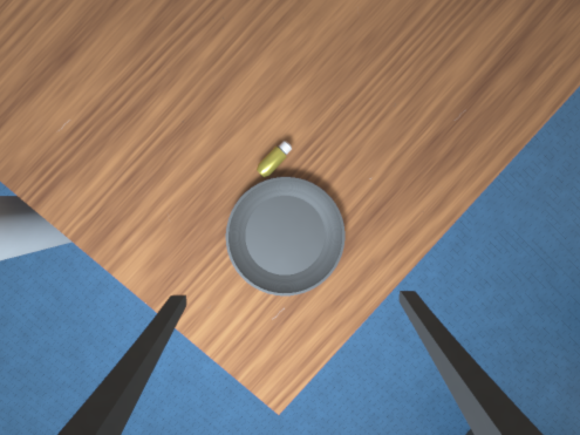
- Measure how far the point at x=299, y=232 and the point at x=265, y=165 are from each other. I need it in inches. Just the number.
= 3.9
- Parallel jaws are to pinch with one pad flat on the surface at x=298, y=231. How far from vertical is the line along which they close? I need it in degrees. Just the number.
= 0
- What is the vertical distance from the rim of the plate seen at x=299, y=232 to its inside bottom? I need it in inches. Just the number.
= 0.6
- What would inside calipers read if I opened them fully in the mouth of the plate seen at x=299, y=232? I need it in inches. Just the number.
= 5.8
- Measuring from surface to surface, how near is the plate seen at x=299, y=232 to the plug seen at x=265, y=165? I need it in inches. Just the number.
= 0.3
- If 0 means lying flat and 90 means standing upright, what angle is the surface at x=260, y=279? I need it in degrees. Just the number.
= 34
